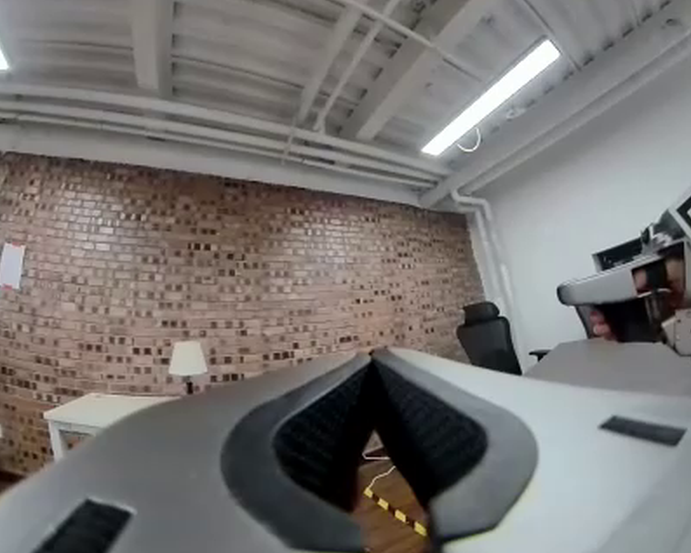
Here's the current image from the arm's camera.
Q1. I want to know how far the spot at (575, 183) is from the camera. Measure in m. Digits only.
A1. 1.88

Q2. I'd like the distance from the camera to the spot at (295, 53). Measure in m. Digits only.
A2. 1.36

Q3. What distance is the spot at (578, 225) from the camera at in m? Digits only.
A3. 1.92

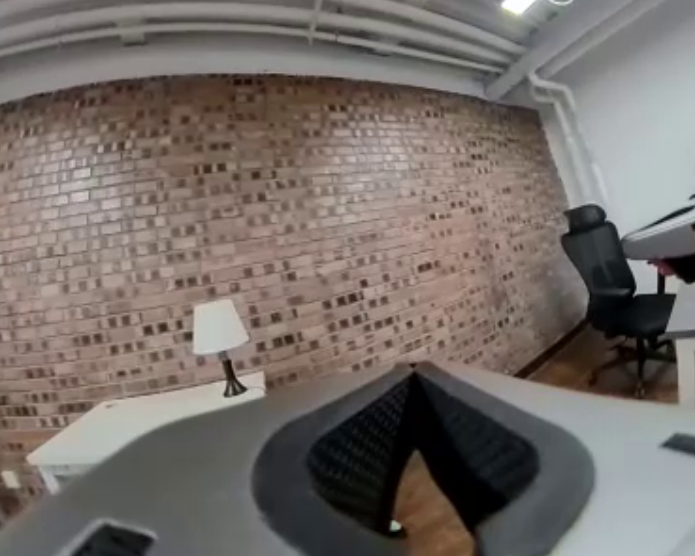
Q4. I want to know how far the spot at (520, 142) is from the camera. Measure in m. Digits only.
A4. 2.07

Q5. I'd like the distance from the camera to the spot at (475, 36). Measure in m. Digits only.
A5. 1.35

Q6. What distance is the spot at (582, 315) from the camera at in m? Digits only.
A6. 2.17

